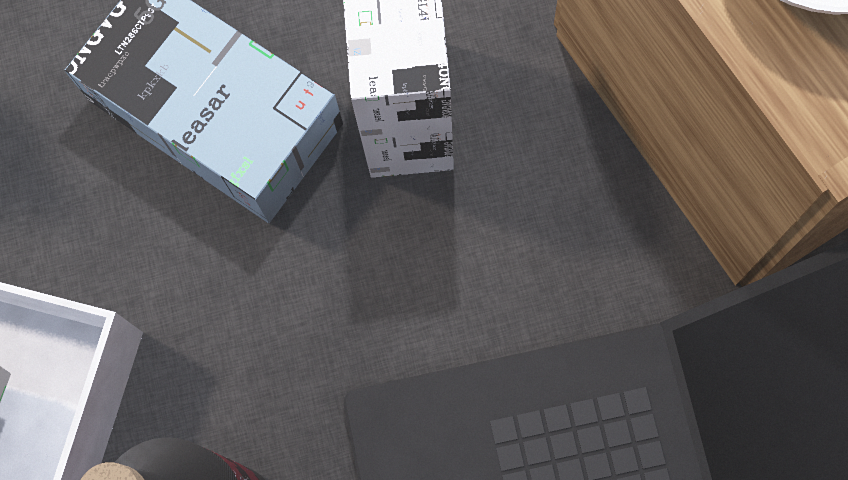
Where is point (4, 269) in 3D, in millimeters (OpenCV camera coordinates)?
(-308, 22, 944)

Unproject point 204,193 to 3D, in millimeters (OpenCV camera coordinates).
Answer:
(-163, -35, 954)

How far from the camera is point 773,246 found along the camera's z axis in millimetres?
816

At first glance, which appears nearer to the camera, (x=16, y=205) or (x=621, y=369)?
(x=621, y=369)

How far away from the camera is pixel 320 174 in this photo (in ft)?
3.130

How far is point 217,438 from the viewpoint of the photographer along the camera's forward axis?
0.908 m

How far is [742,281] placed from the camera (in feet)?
3.000

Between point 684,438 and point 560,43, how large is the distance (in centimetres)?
30.9

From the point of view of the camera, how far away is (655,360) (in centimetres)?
89.9

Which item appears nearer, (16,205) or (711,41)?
(711,41)

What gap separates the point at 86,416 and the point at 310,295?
0.590 ft

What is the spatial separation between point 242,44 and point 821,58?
40.5 cm

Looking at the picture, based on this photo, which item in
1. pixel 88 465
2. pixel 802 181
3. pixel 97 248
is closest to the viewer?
pixel 802 181

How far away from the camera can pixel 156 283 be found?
0.938 meters

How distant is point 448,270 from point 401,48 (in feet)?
0.646

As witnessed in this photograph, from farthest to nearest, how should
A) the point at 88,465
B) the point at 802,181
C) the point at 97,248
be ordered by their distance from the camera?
1. the point at 97,248
2. the point at 88,465
3. the point at 802,181

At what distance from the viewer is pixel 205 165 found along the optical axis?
892mm

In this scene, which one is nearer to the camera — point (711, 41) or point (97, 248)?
point (711, 41)

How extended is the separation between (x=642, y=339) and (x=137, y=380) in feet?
1.183

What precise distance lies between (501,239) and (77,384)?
0.322 metres

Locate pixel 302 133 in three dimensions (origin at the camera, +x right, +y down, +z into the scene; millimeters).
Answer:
(-85, -74, 895)

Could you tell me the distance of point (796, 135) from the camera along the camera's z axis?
702 millimetres

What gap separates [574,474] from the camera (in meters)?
0.881
